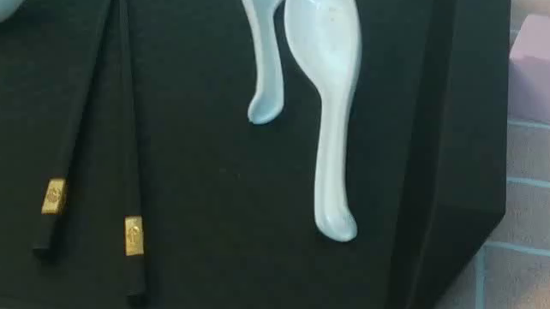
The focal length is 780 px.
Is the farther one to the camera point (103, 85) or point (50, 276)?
point (103, 85)

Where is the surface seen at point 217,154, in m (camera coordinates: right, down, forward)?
(-0.026, 0.000, 0.348)

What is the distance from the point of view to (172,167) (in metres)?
0.34

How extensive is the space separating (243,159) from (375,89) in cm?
7.9

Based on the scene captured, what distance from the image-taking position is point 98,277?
29.7cm

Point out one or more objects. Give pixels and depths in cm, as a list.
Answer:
- chopsticks (78, 104): 37.2 cm

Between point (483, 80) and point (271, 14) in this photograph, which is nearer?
point (483, 80)

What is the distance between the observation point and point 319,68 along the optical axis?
0.38 meters

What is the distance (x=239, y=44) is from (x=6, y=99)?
120 mm

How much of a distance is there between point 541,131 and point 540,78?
0.03m

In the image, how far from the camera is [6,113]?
1.220 ft

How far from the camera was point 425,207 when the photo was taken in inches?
11.41

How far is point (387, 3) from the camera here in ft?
1.43

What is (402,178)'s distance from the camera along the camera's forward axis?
1.097 feet

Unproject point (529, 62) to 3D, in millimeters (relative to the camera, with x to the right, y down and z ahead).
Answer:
(112, -41, 345)

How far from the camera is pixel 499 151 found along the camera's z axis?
0.30 meters

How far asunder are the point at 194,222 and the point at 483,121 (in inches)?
4.89
